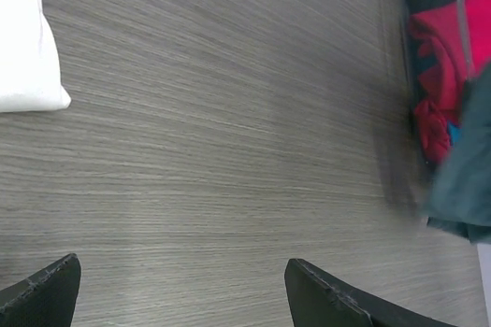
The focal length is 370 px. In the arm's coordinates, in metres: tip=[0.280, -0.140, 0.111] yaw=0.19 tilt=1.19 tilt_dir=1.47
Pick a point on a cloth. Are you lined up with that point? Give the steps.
Cloth: at (469, 181)
Where the gripper would land, going straight down: (94, 276)
Error right in the image ≈ 0.363 m
Error up in the image ≈ 0.106 m
Image right, in the arm's axes = (cos(yaw), sin(yaw)) = (cos(0.19), sin(0.19)) = (0.982, 0.189)
Image up, in the arm's axes = (-sin(yaw), cos(yaw)) = (-0.189, 0.982)
Move = error right × image right + error up × image up = 0.363 × (0.982, 0.189) + 0.106 × (-0.189, 0.982) = (0.336, 0.173) m
Goal = tip + move = (0.280, -0.140) + (0.336, 0.173) = (0.616, 0.033) m
Length of the move = √(0.336² + 0.173²) = 0.378 m
Lined up (within 0.02 m)? 0.378 ≥ 0.02, so no
